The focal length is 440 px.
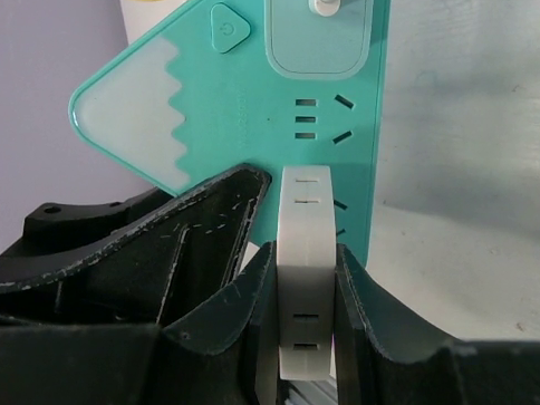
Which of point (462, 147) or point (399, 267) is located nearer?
point (462, 147)

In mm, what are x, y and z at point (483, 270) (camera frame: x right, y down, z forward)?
(100, 32, 196)

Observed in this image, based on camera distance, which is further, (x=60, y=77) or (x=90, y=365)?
(x=60, y=77)

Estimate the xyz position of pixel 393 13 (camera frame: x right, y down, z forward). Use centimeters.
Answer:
(6.0, -9.2, 20.8)

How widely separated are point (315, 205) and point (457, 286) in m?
0.12

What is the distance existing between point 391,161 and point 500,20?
90mm

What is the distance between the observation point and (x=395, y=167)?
0.23m

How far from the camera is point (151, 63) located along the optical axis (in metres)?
0.15

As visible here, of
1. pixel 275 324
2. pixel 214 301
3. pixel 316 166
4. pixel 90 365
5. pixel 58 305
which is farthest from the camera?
pixel 58 305

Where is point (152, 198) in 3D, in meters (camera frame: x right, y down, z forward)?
(-0.055, -0.002, 0.212)

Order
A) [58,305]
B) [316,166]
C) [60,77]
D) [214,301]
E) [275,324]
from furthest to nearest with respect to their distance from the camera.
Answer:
[60,77] > [58,305] > [316,166] > [275,324] > [214,301]

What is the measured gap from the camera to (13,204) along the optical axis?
0.63 metres

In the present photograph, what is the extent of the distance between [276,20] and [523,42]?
9.7 centimetres

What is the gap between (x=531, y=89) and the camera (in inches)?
6.20

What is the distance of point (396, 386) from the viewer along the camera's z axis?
0.05 m

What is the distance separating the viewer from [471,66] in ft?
0.58

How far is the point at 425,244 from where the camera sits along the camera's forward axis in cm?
22.5

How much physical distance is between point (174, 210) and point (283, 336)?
0.07 m

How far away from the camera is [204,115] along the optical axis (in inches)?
6.33

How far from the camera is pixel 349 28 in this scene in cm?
12.7

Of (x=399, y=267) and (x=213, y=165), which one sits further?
(x=399, y=267)

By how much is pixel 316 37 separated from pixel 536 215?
0.376 ft

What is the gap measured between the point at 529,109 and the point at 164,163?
14.1 cm
